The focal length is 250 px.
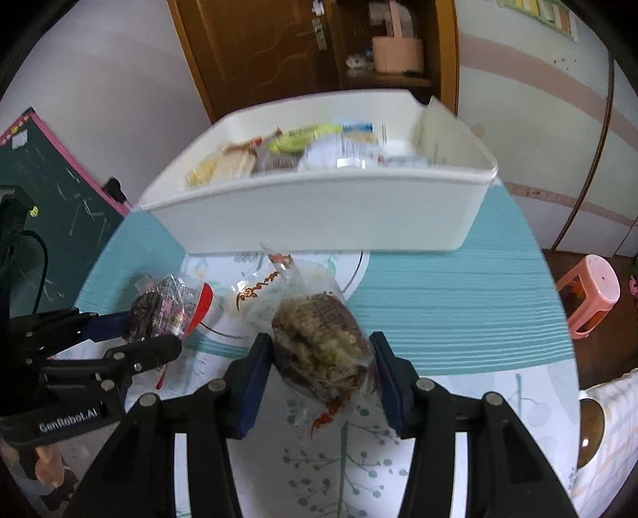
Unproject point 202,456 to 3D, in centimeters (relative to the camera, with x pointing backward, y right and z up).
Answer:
(-4.4, -3.0, -4.6)

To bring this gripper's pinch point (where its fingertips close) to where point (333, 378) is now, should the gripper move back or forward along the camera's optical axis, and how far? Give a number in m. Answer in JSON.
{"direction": "back", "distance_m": 0.037}

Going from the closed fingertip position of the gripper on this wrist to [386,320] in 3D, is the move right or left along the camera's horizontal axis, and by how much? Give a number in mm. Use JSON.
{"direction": "right", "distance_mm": 47}

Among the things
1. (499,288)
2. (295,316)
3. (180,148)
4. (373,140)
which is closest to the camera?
(295,316)

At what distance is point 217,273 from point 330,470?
0.646ft

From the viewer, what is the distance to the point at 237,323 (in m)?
0.187

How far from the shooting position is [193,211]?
183 millimetres

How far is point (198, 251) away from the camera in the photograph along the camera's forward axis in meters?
0.238

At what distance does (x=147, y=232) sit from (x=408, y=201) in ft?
1.219

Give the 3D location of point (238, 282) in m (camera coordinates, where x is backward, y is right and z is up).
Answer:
(-0.214, -0.074, -0.007)

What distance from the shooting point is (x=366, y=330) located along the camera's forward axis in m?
0.168

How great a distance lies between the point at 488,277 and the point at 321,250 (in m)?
0.149

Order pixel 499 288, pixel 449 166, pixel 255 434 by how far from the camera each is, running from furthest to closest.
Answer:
pixel 449 166 > pixel 499 288 > pixel 255 434

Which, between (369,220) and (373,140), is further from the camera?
(373,140)

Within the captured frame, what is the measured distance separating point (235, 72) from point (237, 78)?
4.3 centimetres

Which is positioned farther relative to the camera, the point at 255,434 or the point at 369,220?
the point at 369,220

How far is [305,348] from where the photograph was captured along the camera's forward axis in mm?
100

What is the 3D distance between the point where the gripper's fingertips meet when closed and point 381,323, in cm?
5.9

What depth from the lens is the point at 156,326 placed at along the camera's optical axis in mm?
131

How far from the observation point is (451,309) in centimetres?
16.3

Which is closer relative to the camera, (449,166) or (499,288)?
(499,288)

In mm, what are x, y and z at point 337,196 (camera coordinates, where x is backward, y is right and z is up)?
(-156, 12, 52)

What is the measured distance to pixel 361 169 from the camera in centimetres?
13.7

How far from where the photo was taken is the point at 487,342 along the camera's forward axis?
0.142m

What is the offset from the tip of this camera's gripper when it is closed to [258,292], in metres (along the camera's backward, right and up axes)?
(-0.020, -0.039, 0.025)

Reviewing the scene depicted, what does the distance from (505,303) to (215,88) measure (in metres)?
1.660

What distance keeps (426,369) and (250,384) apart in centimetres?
11.7
